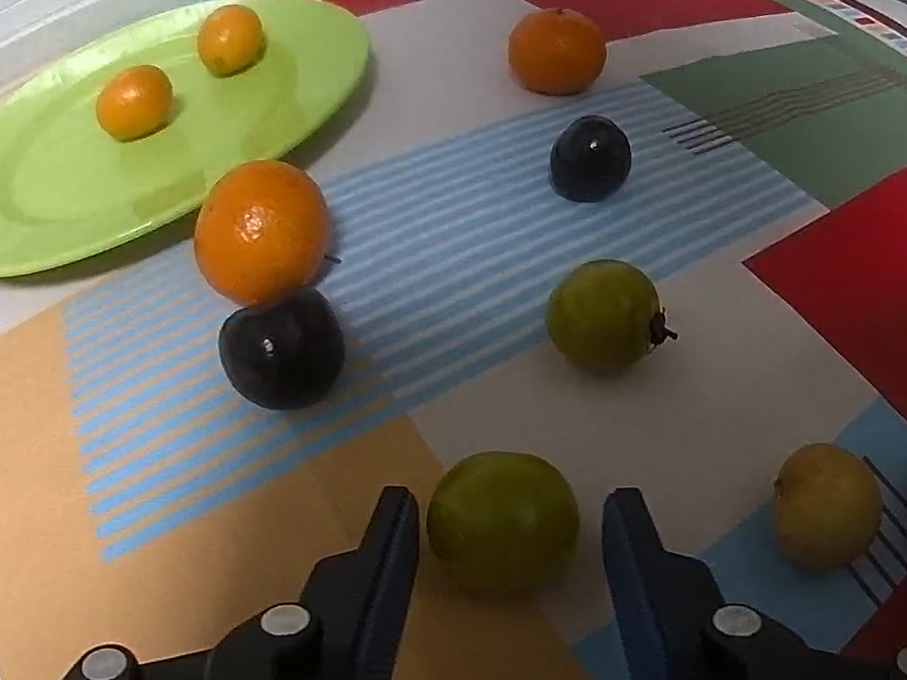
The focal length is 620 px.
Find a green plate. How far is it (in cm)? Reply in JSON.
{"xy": [41, 191], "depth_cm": 20.4}
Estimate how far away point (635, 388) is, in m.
0.155
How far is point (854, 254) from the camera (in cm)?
19.1
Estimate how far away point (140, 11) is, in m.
0.286
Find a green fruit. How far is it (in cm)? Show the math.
Position in the image: (503, 516)
Endpoints: (426, 518), (578, 526)
Span in the image = √((578 − 426)² + (526 − 518)²) = 152 px
Physical span ≈ 2.9 cm
Depth = focal length × physical span / span in the image = 620 × 2.9 / 152 = 11.8 cm
